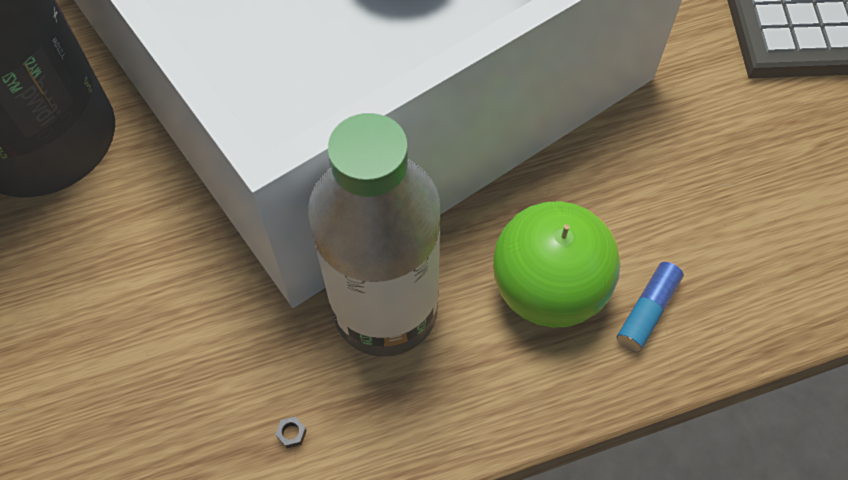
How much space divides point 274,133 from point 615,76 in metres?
0.200

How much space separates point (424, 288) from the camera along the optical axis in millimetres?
401

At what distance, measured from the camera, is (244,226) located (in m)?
0.449

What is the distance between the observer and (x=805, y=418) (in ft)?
4.468

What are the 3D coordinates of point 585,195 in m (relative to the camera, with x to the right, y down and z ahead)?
(0.092, -0.025, 0.497)

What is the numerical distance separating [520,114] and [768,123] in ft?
0.544

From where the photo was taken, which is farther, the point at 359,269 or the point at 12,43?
the point at 12,43

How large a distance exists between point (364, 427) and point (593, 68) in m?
0.225

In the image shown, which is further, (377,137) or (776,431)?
(776,431)

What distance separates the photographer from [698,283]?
1.546 feet

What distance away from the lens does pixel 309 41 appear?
547 millimetres

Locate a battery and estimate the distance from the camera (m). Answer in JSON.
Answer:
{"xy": [650, 306], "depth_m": 0.450}

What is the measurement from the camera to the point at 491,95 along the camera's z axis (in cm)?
42.4

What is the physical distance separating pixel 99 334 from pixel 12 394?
0.050 metres

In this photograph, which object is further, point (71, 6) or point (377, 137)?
point (71, 6)

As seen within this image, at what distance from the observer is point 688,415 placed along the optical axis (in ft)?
1.481

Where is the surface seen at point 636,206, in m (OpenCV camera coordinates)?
(0.120, -0.019, 0.494)

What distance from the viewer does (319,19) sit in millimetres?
556
